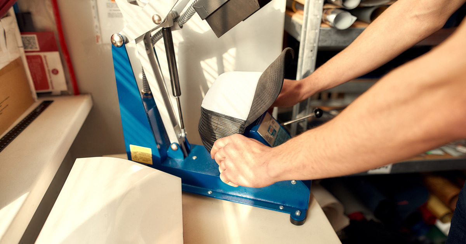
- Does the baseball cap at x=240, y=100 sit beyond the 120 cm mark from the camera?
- No
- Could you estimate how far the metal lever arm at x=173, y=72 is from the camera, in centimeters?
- 64.4 cm
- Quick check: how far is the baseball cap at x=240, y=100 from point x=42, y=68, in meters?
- 0.591 m
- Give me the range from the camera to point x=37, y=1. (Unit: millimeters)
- 761 mm
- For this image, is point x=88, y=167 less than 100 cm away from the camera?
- Yes
